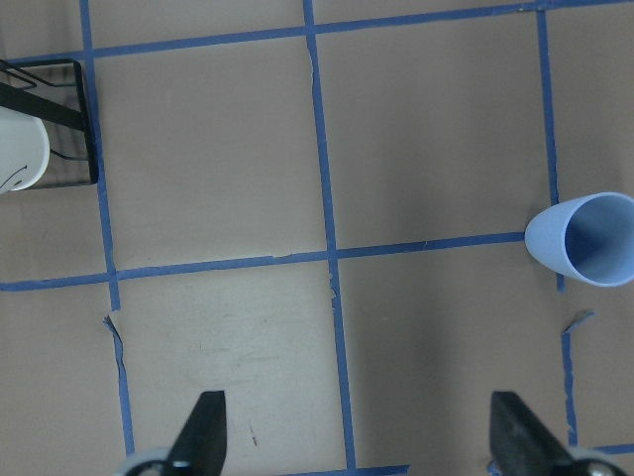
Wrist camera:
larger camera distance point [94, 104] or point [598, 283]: Point [94, 104].
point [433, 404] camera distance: 495 millimetres.
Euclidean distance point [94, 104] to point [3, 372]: 312 millimetres.
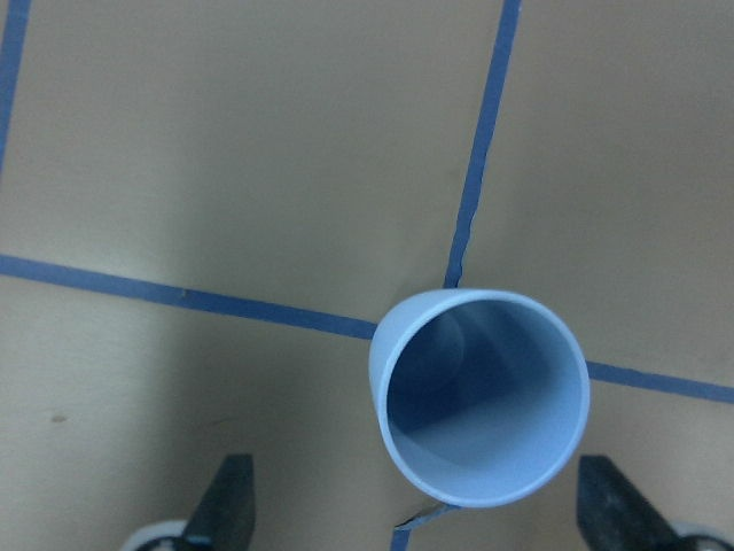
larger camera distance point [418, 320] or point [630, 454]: Point [630, 454].
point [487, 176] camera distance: 314 millimetres.
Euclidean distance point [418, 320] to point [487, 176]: 131 millimetres.
